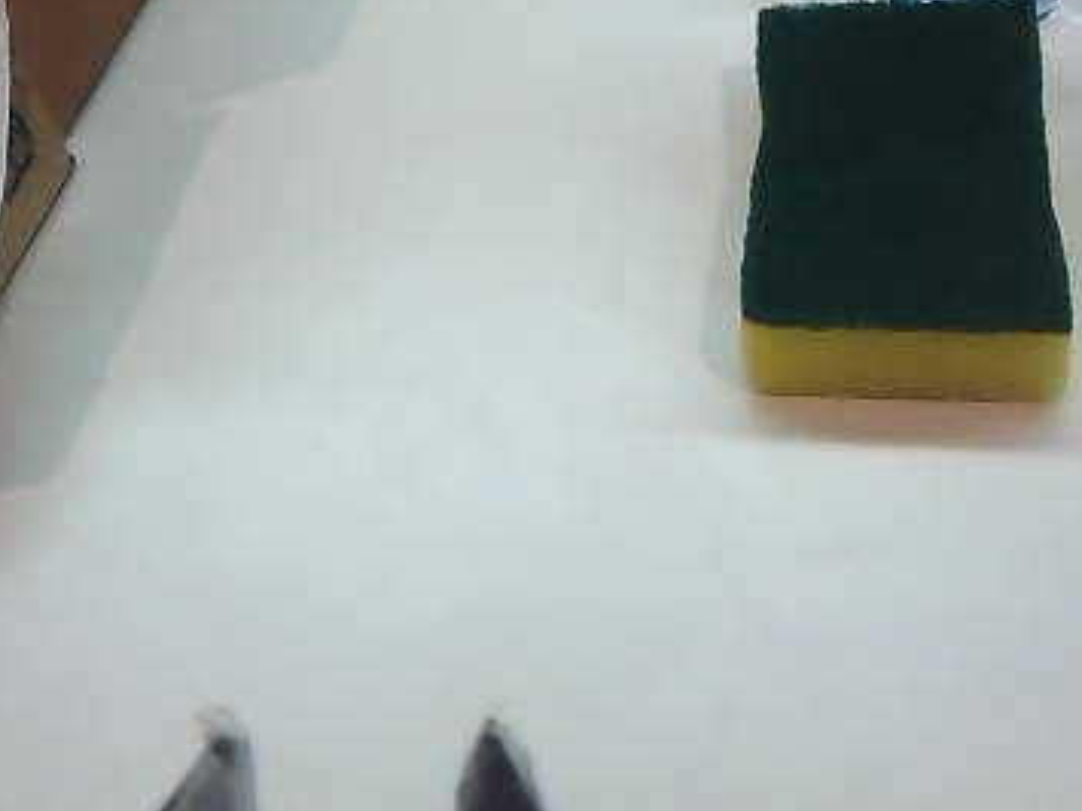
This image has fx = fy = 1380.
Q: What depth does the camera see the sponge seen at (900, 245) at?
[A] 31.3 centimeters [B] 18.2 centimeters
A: [A]
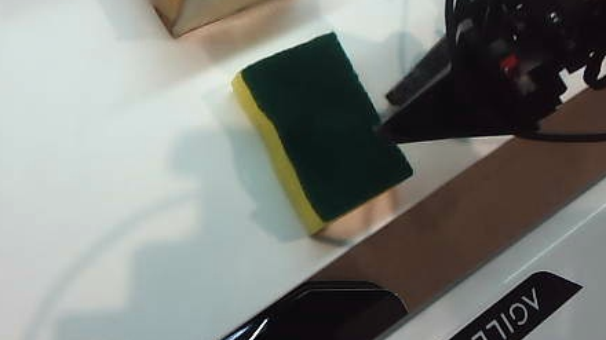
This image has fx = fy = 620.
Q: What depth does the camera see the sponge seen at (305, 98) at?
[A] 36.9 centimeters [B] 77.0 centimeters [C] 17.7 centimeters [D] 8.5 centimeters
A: [A]
